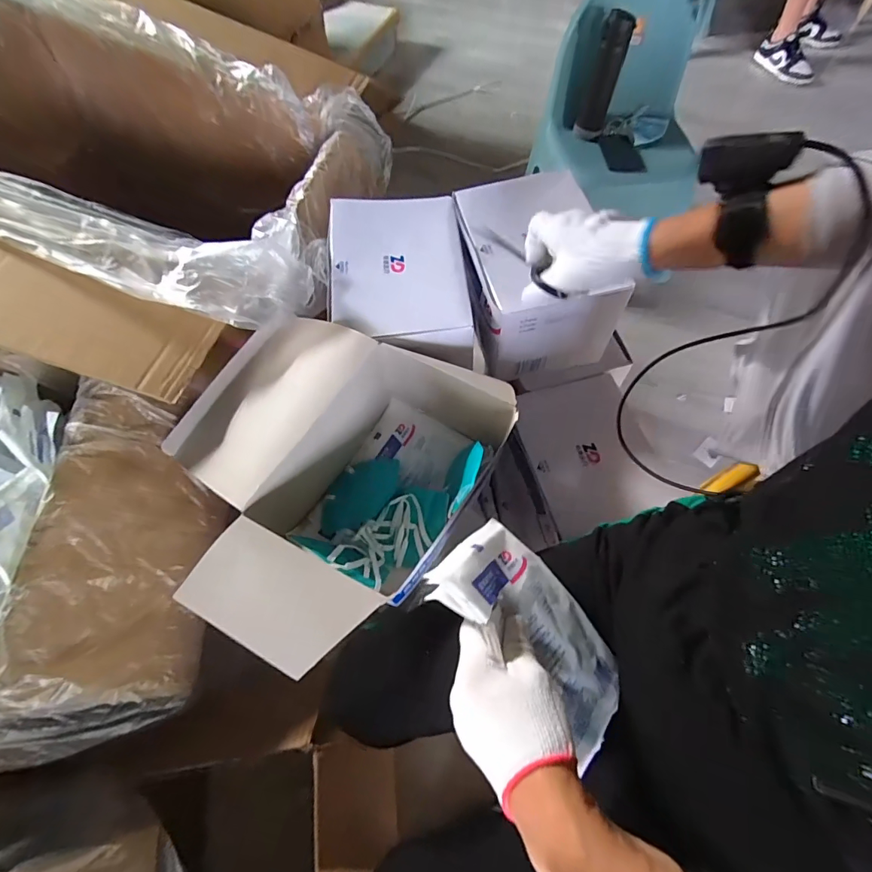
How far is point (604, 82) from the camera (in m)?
1.038
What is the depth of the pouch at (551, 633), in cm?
38.4
